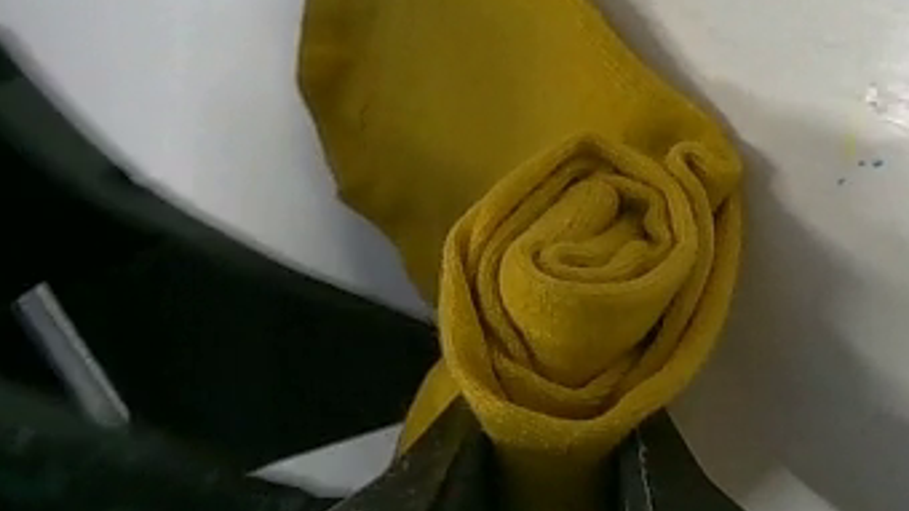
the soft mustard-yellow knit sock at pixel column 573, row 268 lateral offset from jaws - 0.2 cm right
